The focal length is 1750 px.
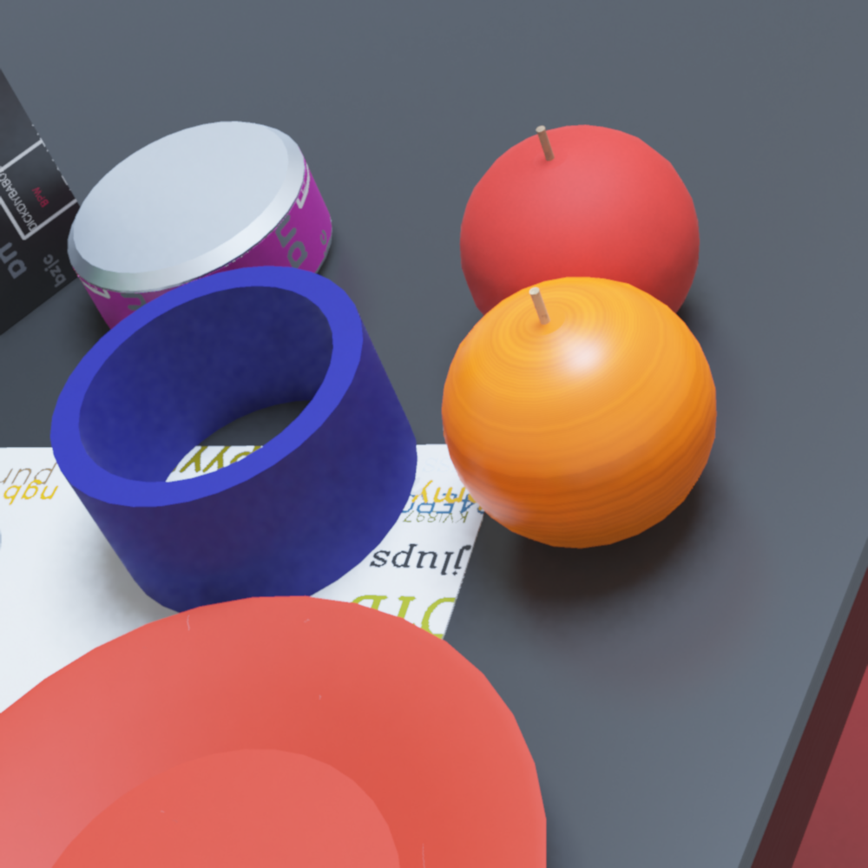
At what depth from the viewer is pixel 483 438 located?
0.43 metres

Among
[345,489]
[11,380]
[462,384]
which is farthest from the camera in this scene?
[11,380]

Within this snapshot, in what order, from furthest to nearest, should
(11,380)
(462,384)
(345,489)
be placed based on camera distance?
1. (11,380)
2. (345,489)
3. (462,384)

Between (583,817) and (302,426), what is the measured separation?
12.5 centimetres

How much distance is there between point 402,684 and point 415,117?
267 millimetres

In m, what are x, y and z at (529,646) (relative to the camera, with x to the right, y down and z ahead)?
(0.024, 0.054, 0.447)

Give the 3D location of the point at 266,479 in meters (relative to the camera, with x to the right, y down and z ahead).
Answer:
(-0.043, 0.012, 0.453)

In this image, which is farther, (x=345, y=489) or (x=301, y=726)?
(x=345, y=489)

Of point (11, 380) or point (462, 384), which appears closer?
point (462, 384)

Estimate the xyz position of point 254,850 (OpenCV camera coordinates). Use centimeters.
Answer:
(-4.3, 10.1, 42.3)

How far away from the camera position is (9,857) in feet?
1.44

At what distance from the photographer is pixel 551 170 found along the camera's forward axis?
1.565ft

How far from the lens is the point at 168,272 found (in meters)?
0.55

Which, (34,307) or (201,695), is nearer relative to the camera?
(201,695)

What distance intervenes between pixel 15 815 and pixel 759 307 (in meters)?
0.25

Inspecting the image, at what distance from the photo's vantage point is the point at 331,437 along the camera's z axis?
460 mm

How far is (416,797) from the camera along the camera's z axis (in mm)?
414

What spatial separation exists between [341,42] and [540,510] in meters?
0.32

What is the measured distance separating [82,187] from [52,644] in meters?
0.23

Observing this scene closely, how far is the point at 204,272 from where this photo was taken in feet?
1.81

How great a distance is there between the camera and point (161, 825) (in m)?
0.44

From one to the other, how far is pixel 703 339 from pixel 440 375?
0.08m

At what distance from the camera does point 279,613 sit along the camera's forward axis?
1.499 ft
